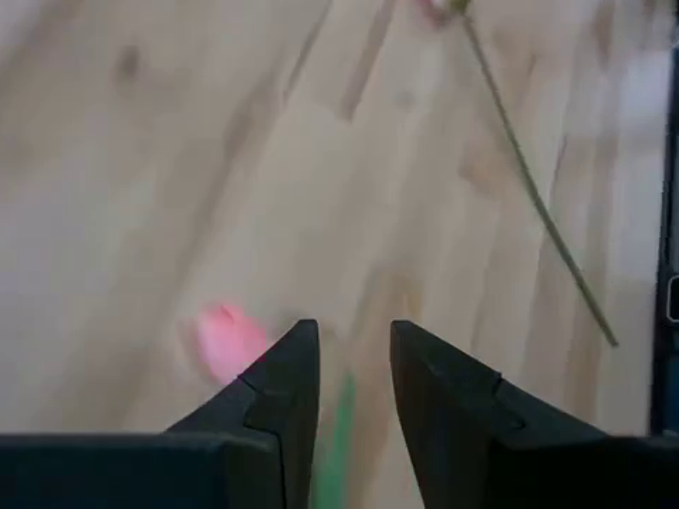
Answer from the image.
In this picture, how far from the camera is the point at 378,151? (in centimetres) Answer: 30.3 cm
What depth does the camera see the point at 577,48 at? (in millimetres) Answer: 442 mm
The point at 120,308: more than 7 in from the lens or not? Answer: yes
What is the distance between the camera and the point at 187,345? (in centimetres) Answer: 22.2 cm
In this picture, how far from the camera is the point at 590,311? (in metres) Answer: 0.369 m
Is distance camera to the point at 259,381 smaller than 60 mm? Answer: no
